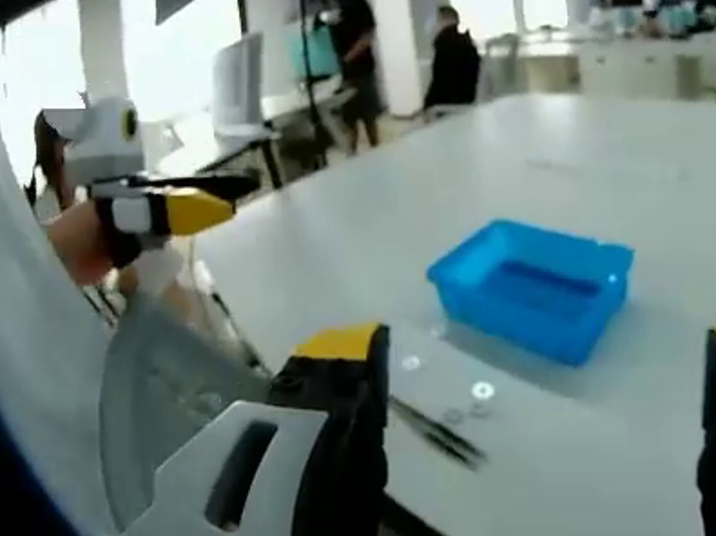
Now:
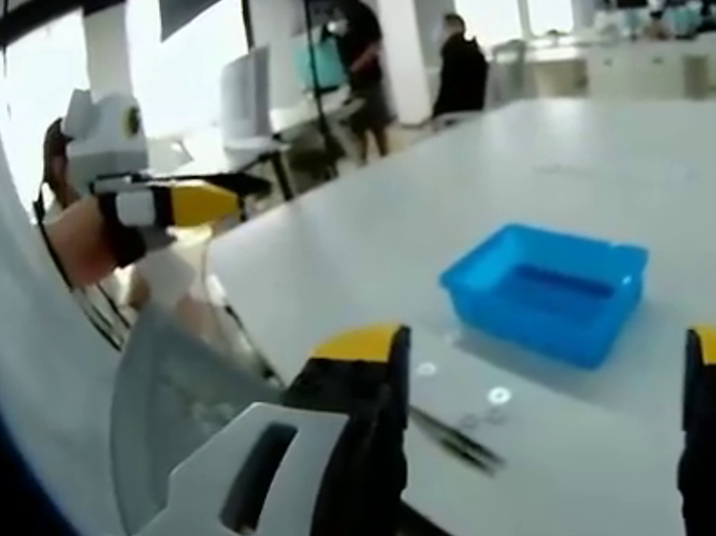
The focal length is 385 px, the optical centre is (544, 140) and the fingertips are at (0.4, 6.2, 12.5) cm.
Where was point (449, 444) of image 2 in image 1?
[434, 438]
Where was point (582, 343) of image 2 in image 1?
[568, 340]
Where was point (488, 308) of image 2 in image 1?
[475, 303]
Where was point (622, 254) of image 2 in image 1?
[608, 252]
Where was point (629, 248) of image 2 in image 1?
[615, 247]
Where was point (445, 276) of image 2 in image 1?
[432, 270]
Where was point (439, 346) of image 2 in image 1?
[425, 340]
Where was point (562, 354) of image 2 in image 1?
[547, 350]
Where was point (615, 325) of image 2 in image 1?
[600, 323]
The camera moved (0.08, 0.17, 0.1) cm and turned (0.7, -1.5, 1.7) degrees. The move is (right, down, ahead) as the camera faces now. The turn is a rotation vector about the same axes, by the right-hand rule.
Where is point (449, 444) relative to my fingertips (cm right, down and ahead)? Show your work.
Match in image 1: (434, 438)
Lens distortion: too large to triangulate
Depth ≈ 21.3 cm
Right of the camera ≈ -7.0 cm
Down from the camera ≈ 22.6 cm
Offset = (right, down, depth) - fingertips = (-7.0, 22.6, 21.3) - (0.4, 6.2, 12.5) = (-7.4, 16.4, 8.8) cm
Would the fingertips close on that exact spot? no
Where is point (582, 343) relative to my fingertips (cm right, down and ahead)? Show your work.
Match in image 1: (568, 340)
Lens distortion: too large to triangulate
Depth ≈ 27.2 cm
Right of the camera ≈ 3.0 cm
Down from the camera ≈ 15.9 cm
Offset = (right, down, depth) - fingertips = (3.0, 15.9, 27.2) - (0.4, 6.2, 12.5) = (2.6, 9.7, 14.7) cm
Would the fingertips close on that exact spot? no
